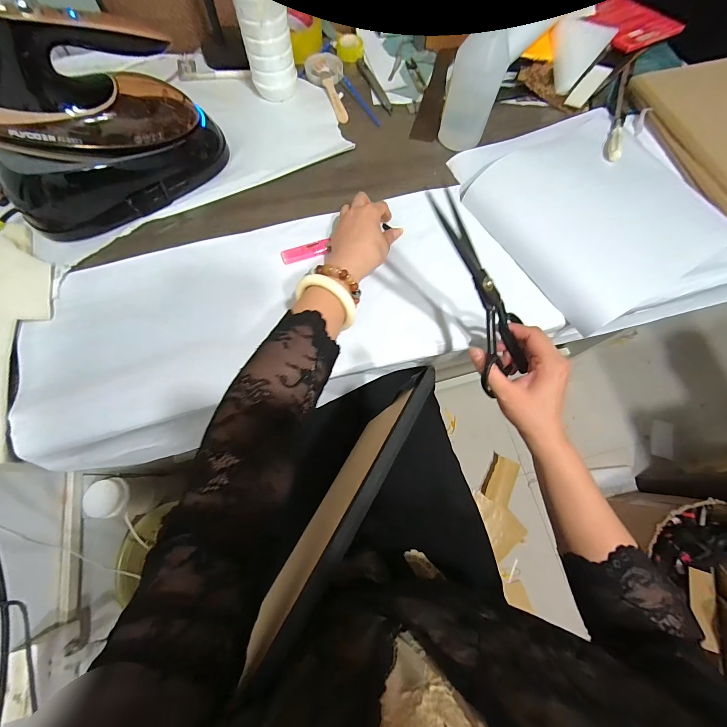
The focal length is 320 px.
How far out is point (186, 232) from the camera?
1.590ft

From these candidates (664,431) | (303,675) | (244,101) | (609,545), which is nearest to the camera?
(303,675)

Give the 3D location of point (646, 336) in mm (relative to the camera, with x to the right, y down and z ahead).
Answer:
(1076, -102, 1213)

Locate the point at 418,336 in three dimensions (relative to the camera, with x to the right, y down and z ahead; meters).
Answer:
(0.076, -0.037, 0.442)

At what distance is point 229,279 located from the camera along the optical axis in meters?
0.437

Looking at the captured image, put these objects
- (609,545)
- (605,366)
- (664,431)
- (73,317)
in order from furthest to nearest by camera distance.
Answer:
(605,366), (664,431), (73,317), (609,545)

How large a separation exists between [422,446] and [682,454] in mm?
1351

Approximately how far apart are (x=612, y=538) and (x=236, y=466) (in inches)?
14.72

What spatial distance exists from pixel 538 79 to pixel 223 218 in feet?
2.094

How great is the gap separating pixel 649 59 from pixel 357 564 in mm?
1073

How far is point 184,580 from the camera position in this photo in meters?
0.198

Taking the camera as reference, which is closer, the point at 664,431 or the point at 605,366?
the point at 664,431

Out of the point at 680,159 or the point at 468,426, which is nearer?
the point at 680,159

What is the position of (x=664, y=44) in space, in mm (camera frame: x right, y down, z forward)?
(622, -660, 659)

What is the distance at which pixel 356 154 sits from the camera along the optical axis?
54.6cm

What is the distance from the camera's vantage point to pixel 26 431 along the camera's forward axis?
384 millimetres

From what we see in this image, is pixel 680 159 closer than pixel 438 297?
No

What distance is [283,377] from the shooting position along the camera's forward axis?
0.288 metres

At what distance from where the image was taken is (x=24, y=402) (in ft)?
1.288

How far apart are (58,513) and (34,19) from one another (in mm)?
754

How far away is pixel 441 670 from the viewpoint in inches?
9.02

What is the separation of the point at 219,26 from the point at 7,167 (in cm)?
45.2

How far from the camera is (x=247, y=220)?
1.676ft
